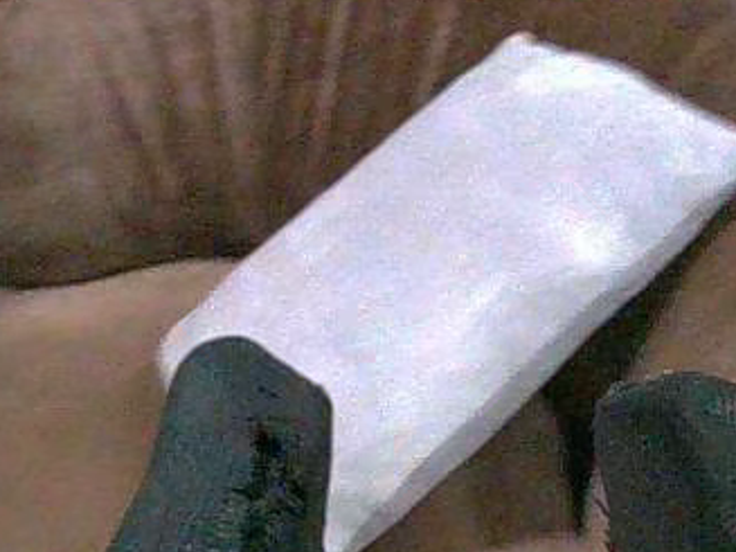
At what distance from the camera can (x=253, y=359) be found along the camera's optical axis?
0.09 m

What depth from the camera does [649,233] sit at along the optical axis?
0.55 meters

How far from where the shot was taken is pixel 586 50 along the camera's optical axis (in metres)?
0.74

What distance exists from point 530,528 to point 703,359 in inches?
8.08

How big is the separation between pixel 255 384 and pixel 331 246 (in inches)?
21.28

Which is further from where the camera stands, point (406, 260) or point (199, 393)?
point (406, 260)

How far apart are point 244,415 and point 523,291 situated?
0.49 metres

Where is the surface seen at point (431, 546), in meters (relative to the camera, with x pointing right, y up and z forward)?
(0.045, -0.190, 0.632)

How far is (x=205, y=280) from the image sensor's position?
3.005ft

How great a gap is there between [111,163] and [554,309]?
497mm

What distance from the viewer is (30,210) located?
863 mm

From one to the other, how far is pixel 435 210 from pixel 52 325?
16.16 inches

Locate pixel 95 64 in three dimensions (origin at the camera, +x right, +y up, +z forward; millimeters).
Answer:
(-248, 192, 854)

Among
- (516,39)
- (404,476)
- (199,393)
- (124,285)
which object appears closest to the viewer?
(199,393)

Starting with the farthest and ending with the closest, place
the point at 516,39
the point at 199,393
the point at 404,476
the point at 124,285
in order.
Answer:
the point at 124,285, the point at 516,39, the point at 404,476, the point at 199,393

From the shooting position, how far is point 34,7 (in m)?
0.84

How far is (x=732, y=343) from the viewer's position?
522mm

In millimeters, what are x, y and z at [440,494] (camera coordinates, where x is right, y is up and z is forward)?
(55, -163, 670)

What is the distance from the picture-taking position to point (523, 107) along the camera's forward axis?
61.2cm

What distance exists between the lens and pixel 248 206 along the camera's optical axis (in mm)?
919

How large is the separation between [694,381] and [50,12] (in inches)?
33.47

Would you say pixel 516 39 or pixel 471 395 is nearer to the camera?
pixel 471 395

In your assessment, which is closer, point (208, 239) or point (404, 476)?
point (404, 476)
